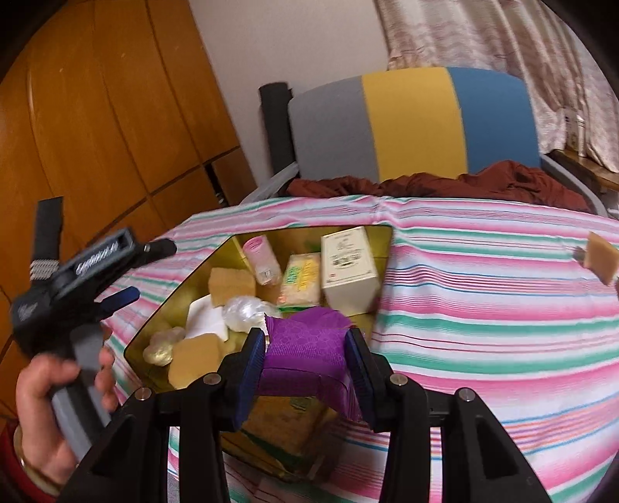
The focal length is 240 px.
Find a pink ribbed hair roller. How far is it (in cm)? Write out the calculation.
Pixel: (262, 258)
Endpoints: (251, 238), (273, 284)
Span in pixels = sqrt((273 - 251)^2 + (284 - 238)^2) = 51 px
Physical span ≈ 7.1 cm
Distance from the camera = focal length * physical span / span in pixels = 240 * 7.1 / 51 = 33.4 cm
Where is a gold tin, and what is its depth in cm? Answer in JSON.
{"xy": [170, 302], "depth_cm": 30.0}
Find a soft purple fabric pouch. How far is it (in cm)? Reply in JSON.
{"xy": [305, 348], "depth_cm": 11.7}
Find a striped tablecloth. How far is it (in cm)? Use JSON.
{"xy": [483, 309], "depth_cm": 19.6}
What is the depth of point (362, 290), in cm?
22.2
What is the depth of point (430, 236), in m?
0.316
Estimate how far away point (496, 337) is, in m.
0.165
